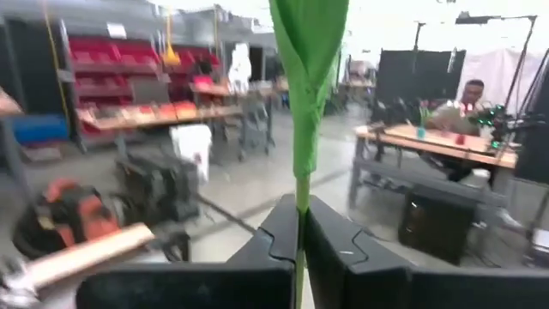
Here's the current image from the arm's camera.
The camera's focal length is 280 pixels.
(1) Guess how far the surface at 64,158 is from the lens. A rough figure will do.
Solution: 12 feet
(2) How far does the surface at 453,113 lie from the point of view of this shot? A rough figure will do.
Solution: 8 feet
(3) quick q: the surface at 364,114 farther from cam than the surface at 123,173?
Solution: Yes
(4) Between the surface at 155,113 and the surface at 520,87, which is further from where the shot was taken?
Solution: The surface at 155,113
